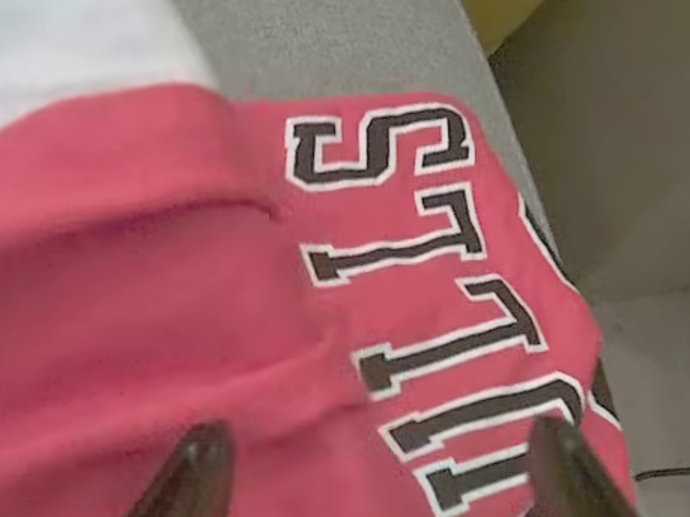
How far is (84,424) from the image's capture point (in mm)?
140

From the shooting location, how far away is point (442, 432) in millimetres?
176

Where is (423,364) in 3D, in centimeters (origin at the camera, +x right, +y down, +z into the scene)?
(2.0, 2.7, 18.5)

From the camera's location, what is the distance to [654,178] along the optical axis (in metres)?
0.544

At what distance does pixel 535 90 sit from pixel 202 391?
21.83 inches

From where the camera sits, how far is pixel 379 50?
0.274 metres

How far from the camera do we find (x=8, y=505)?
0.129 metres

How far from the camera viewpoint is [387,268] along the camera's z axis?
0.199 metres

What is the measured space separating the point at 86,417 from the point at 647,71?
49.6 centimetres

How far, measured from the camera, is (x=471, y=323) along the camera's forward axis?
7.76 inches

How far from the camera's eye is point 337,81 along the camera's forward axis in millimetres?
258

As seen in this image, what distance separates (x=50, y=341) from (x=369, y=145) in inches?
4.43

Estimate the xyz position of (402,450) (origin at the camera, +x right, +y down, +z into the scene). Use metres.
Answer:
(0.013, 0.045, 0.169)

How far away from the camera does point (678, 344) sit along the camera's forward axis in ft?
2.468

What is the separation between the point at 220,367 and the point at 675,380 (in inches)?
27.31

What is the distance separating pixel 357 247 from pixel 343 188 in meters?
0.019

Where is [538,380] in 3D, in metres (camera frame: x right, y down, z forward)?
(0.051, 0.032, 0.192)

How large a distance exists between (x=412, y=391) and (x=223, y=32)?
0.136 metres
